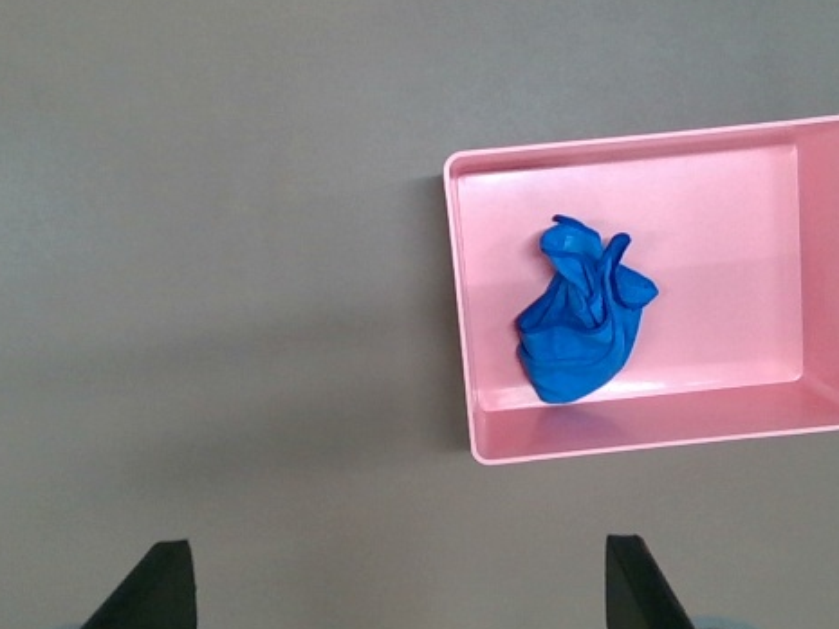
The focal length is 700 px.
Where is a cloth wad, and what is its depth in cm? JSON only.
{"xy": [581, 316], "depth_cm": 58.6}
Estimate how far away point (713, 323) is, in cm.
63.0
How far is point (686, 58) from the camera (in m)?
0.593
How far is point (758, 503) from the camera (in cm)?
65.4
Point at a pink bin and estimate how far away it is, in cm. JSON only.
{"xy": [657, 440], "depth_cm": 55.5}
